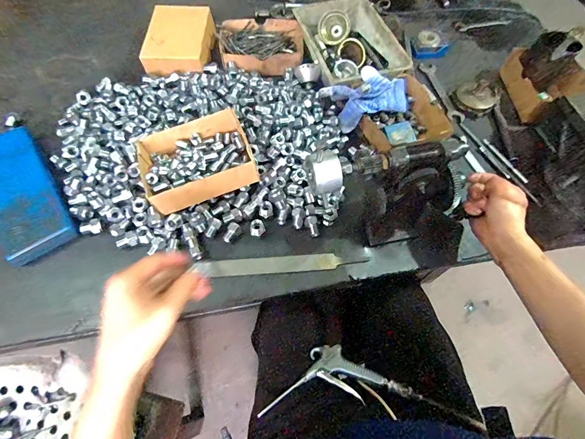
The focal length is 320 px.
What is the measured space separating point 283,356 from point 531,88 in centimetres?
69.8

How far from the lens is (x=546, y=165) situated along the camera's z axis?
1.923 ft

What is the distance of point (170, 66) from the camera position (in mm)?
627

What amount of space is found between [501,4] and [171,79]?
851 millimetres

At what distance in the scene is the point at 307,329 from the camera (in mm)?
599

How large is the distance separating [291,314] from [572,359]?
1.297ft

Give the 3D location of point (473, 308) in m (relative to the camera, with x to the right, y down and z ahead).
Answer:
(0.598, 0.294, 1.095)

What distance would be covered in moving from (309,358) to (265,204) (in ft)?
0.931

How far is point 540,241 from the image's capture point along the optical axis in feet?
2.018

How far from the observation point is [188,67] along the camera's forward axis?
62.4 cm

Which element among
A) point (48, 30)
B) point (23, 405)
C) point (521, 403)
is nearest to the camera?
point (23, 405)

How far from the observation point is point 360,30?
2.372ft

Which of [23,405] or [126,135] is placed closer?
[23,405]

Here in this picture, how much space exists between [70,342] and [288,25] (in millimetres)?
714

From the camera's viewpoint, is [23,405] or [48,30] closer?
[23,405]

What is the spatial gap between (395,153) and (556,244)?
1.445ft

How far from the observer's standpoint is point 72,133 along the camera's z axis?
1.851ft

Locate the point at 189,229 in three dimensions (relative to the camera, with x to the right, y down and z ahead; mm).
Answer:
(-154, 14, 484)

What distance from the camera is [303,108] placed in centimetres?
58.3

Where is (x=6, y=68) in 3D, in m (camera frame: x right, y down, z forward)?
(-0.626, -0.331, 0.687)

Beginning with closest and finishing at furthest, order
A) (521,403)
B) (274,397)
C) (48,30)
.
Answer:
1. (274,397)
2. (48,30)
3. (521,403)

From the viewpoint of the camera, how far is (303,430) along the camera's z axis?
50.1cm

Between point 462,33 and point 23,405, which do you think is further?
point 462,33
